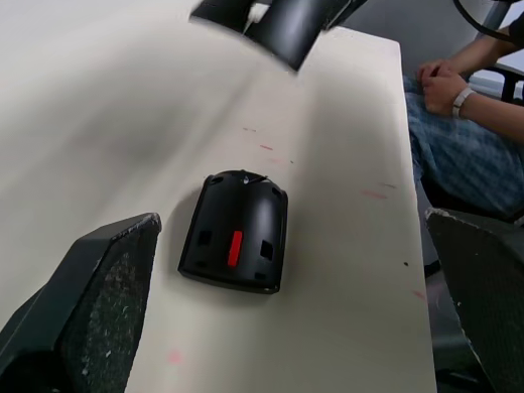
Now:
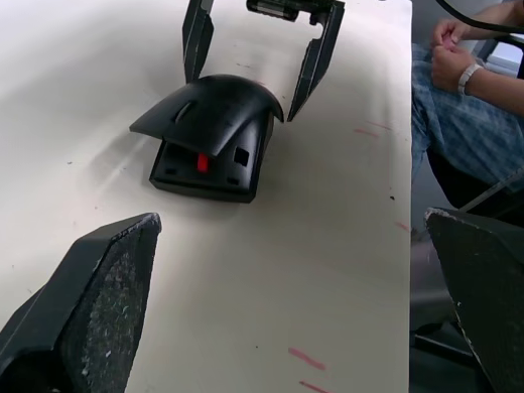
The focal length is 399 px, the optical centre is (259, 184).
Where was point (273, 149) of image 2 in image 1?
[289, 222]
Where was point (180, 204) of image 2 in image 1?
[208, 292]
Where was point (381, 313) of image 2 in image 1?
out of view
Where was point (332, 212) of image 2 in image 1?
[351, 286]
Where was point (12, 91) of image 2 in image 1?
[33, 180]
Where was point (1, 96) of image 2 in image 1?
[23, 187]
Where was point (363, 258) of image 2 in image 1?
[387, 334]
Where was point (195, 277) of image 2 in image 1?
[232, 373]
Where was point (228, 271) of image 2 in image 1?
[261, 363]
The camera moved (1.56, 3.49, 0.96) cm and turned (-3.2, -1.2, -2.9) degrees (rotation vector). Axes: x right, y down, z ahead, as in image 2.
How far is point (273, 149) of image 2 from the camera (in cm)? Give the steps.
In image 1: (289, 222)
Lens distortion: small
With the camera's turn undone = (289, 222) rotated by (3.2, 1.2, 2.9) degrees = (296, 201)
Disparity in y = 201 - 149 = 52 px
Pixels from centre = 201 - 184 = 17 px
Depth = (focal length · move down - pixels from centre · move ahead) / disparity = (399 · 3.49 - 17 · 0.96) / 52 = (1392.51 - 16.32) / 52 = 1376.19 / 52 = 26.5 cm
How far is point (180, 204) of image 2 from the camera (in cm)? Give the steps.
In image 1: (208, 292)
Lens distortion: small
With the camera's turn undone = (208, 292) rotated by (3.2, 1.2, 2.9) degrees = (212, 266)
Disparity in y = 266 - 204 = 62 px
Pixels from centre = 266 - 184 = 82 px
Depth = (focal length · move down - pixels from centre · move ahead) / disparity = (399 · 3.49 - 82 · 0.96) / 62 = (1392.51 - 78.72) / 62 = 1313.79 / 62 = 21.2 cm
